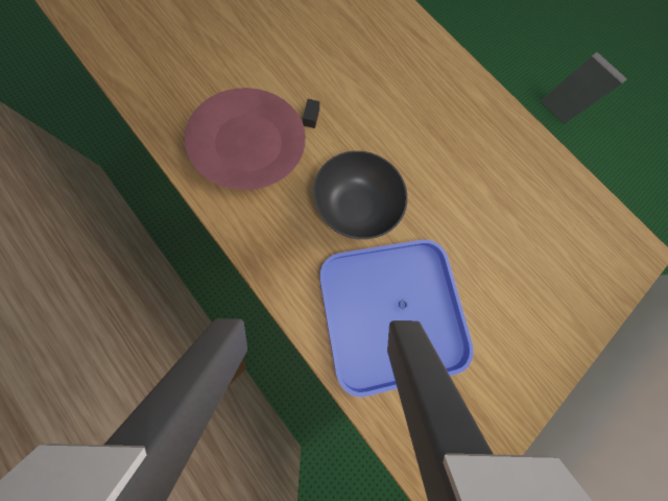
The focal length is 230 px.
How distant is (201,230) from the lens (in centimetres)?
100.1

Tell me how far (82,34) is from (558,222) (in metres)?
0.96

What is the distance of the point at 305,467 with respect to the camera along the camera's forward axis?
33.52 inches

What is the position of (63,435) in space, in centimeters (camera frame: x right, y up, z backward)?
(-34.8, -23.8, -30.0)

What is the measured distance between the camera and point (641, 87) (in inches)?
57.60

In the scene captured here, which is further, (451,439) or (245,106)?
(245,106)

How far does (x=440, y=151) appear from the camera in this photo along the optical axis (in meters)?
0.45

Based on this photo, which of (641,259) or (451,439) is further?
(641,259)

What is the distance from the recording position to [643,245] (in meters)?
0.45

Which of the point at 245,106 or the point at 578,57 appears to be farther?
the point at 578,57

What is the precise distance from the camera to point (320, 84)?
46.1 centimetres

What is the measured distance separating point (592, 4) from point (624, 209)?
7.469 ft

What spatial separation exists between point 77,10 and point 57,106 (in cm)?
99.9

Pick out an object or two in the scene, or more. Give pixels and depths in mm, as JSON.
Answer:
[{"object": "tray", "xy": [374, 302], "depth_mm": 375}, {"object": "plate", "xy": [244, 139], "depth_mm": 414}, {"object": "bowl", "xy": [360, 194], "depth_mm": 413}, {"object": "block", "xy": [311, 113], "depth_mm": 422}]

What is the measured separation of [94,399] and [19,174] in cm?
58.3

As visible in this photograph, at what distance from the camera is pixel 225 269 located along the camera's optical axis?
975 mm

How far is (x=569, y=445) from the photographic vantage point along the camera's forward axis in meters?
0.37

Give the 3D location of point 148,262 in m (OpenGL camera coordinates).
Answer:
(-0.641, -0.042, -0.810)
